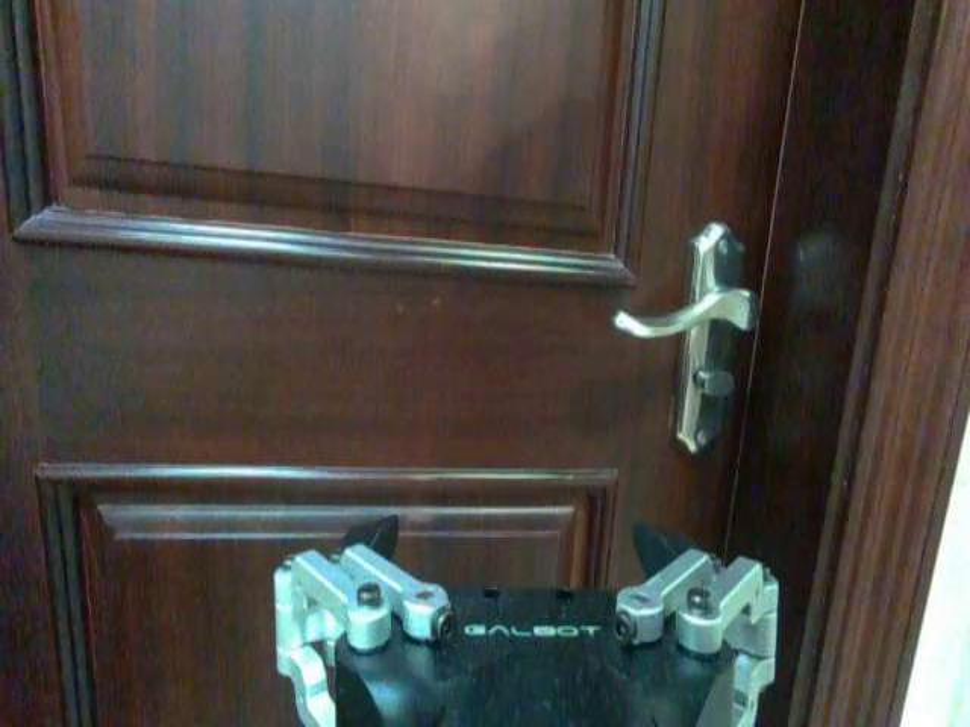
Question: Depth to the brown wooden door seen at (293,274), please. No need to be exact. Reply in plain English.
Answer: From the lens, the brown wooden door seen at (293,274) is about 38 cm away.

